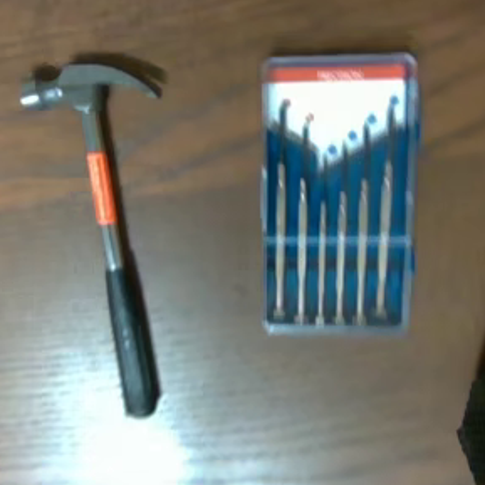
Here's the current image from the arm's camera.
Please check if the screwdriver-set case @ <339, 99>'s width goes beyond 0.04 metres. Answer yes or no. Yes
